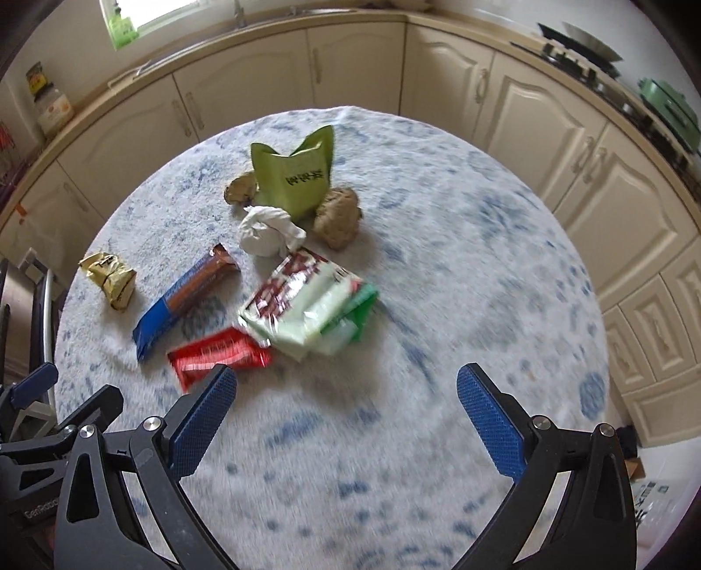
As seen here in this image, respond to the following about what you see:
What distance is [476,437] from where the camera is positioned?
5.28 inches

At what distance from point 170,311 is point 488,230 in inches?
10.14

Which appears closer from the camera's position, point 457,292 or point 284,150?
point 457,292

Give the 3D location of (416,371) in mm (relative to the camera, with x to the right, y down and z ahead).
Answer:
(44, 51, 157)

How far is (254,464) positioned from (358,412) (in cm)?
7.3

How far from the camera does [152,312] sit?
0.543 feet

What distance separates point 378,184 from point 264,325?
0.157 metres

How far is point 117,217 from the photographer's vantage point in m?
0.240

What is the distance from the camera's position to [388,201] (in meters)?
0.219

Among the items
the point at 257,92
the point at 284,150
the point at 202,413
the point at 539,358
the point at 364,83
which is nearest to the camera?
the point at 202,413

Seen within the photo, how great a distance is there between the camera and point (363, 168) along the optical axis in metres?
0.240

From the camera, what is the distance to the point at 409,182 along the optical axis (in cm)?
23.0

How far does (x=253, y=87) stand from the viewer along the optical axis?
63.9cm

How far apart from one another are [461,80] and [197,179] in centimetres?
94.9

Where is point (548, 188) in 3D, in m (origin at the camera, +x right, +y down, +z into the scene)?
(0.676, -0.329, 0.664)

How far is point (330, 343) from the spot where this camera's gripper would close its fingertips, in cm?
2.3

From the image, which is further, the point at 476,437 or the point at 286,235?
the point at 286,235

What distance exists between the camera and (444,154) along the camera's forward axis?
0.822 feet

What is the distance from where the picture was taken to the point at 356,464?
0.435ft

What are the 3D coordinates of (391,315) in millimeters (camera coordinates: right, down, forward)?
(30, 18, 174)

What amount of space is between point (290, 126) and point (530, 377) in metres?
0.352

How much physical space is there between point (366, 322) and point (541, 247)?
174 mm

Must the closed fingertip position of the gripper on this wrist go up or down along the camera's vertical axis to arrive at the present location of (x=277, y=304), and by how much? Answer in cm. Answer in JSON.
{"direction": "up", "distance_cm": 2.7}

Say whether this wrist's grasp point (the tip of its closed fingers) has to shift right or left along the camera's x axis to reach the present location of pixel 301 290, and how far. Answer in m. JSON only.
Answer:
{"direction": "left", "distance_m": 0.027}

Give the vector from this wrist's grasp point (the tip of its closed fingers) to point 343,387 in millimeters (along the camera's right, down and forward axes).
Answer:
(-2, 23, 25)

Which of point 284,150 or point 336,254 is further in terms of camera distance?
point 284,150

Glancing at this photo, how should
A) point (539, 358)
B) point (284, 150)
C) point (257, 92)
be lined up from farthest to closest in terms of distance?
1. point (257, 92)
2. point (284, 150)
3. point (539, 358)
